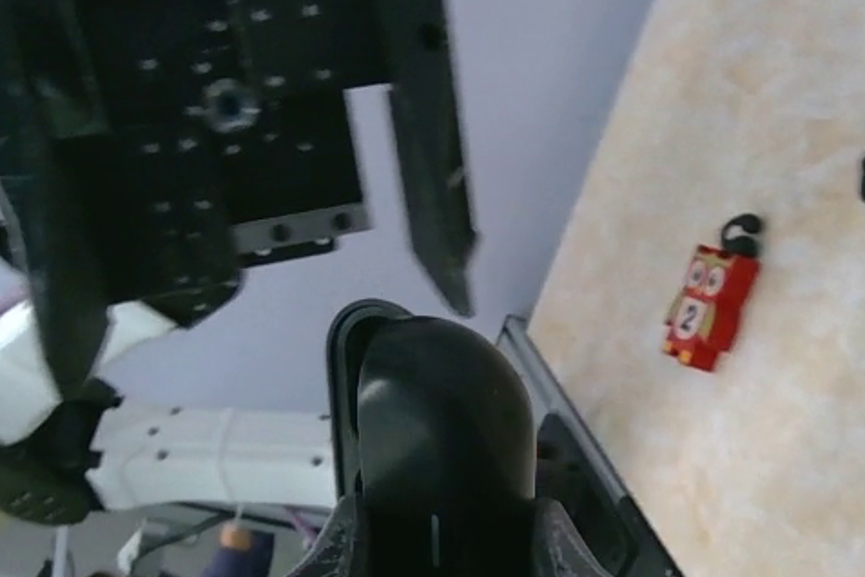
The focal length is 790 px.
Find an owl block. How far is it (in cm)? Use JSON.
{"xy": [722, 273], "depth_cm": 45.0}
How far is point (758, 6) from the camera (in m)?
0.513
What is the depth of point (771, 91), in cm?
47.8
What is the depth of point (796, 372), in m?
0.398
